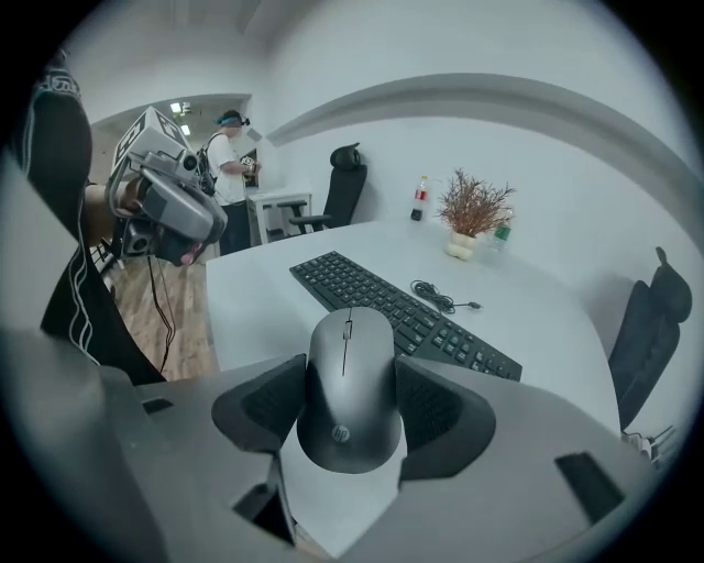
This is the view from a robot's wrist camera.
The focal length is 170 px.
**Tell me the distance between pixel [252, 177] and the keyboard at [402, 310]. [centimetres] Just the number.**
346.5

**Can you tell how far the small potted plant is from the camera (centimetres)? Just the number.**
40.8

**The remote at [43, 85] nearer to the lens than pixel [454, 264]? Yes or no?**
no remote in view

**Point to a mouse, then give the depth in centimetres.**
[350, 384], 8.2cm

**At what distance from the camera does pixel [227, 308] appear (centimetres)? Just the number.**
25.6

